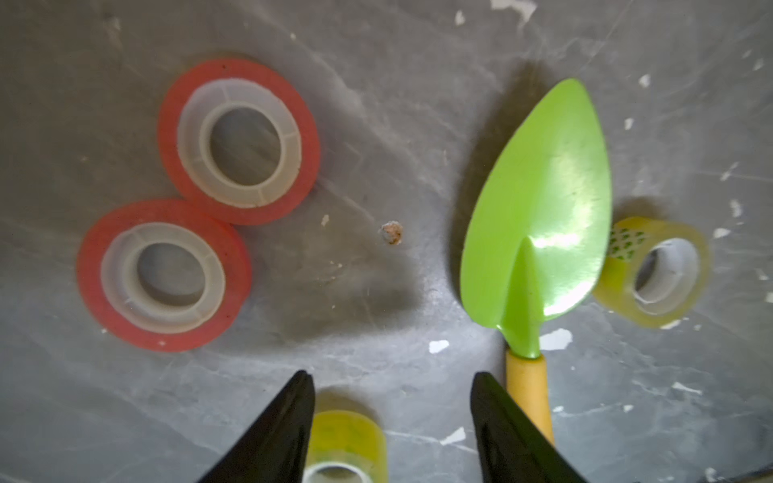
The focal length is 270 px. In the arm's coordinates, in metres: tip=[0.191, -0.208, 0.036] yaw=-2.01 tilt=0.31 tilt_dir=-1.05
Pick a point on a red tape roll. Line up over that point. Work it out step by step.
Red tape roll: pixel (165, 217)
Going straight down, the gripper lands at: (375, 333)
Error right in the image ~ -0.075 m
Error up in the image ~ 0.056 m
Image right, in the arm's axes = (cos(yaw), sin(yaw)) = (cos(-2.01), sin(-2.01)) = (-0.425, -0.905)
Image up, in the arm's axes = (-sin(yaw), cos(yaw)) = (0.905, -0.425)
Move = error right * image right + error up * image up = -0.075 * (-0.425, -0.905) + 0.056 * (0.905, -0.425) = (0.083, 0.044) m
Target = tip + move = (0.191, -0.208) + (0.083, 0.044) = (0.274, -0.164) m
Distance to move = sqrt(0.083**2 + 0.044**2) = 0.094 m
Already lined up (within 0.02 m)? 0.094 >= 0.02, so no
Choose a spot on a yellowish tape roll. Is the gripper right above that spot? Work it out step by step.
Yellowish tape roll: pixel (658, 259)
Going straight down, the gripper lands at: (375, 333)
Error right in the image ~ 0.149 m
Error up in the image ~ 0.027 m
Image right, in the arm's axes = (cos(yaw), sin(yaw)) = (cos(-2.01), sin(-2.01)) = (-0.425, -0.905)
Image up, in the arm's axes = (-sin(yaw), cos(yaw)) = (0.905, -0.425)
Move = error right * image right + error up * image up = 0.149 * (-0.425, -0.905) + 0.027 * (0.905, -0.425) = (-0.039, -0.146) m
Target = tip + move = (0.191, -0.208) + (-0.039, -0.146) = (0.152, -0.354) m
Distance to move = sqrt((-0.039)**2 + (-0.146)**2) = 0.151 m
Lined up (within 0.02 m)? 0.151 >= 0.02, so no
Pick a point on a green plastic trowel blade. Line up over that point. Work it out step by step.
Green plastic trowel blade: pixel (538, 232)
Going straight down, the gripper lands at: (375, 333)
Error right in the image ~ 0.077 m
Error up in the image ~ 0.043 m
Image right, in the arm's axes = (cos(yaw), sin(yaw)) = (cos(-2.01), sin(-2.01)) = (-0.425, -0.905)
Image up, in the arm's axes = (-sin(yaw), cos(yaw)) = (0.905, -0.425)
Move = error right * image right + error up * image up = 0.077 * (-0.425, -0.905) + 0.043 * (0.905, -0.425) = (0.006, -0.088) m
Target = tip + move = (0.191, -0.208) + (0.006, -0.088) = (0.197, -0.296) m
Distance to move = sqrt(0.006**2 + (-0.088)**2) = 0.088 m
Already lined up (within 0.02 m)? 0.088 >= 0.02, so no
